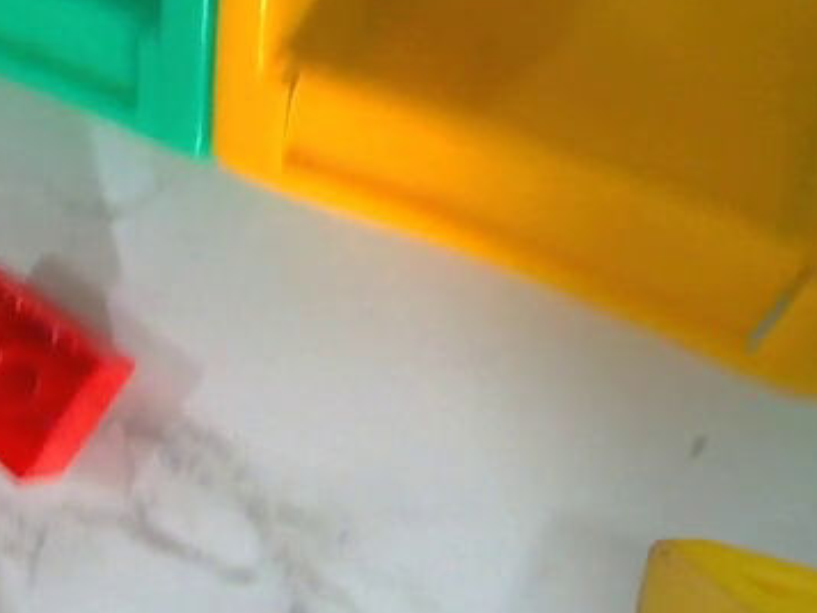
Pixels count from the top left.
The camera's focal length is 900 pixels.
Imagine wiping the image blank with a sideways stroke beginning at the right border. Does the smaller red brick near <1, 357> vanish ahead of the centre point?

no

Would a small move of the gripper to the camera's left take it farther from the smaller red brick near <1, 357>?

no

